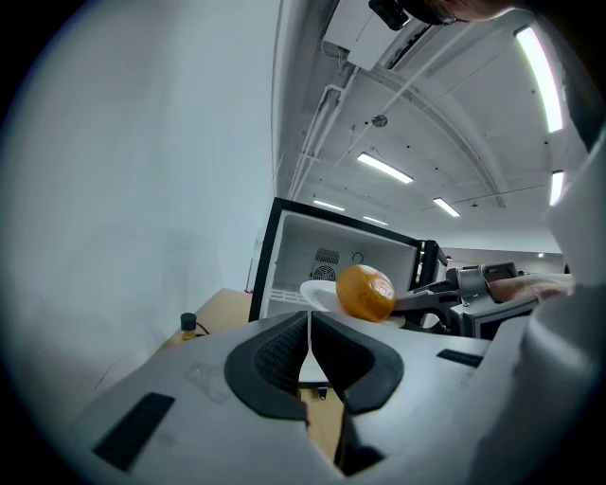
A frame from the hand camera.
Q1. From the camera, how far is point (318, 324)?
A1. 0.093 meters.

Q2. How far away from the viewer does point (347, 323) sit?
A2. 0.084 meters.

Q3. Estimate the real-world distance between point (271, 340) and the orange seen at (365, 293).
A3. 0.110 meters.

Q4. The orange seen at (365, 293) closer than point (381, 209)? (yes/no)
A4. Yes.

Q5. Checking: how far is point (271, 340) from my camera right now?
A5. 0.066 meters.

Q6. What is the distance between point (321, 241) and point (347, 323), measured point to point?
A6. 0.409 meters.

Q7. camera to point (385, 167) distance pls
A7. 2.062 meters.

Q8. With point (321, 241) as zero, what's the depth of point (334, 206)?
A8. 4.711 meters.

